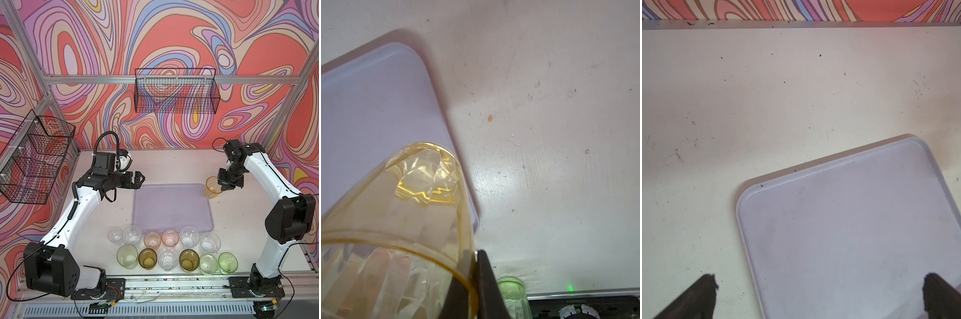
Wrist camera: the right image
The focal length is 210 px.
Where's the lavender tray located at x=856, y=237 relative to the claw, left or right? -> My answer: right.
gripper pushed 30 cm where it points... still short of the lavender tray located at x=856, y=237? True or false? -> false
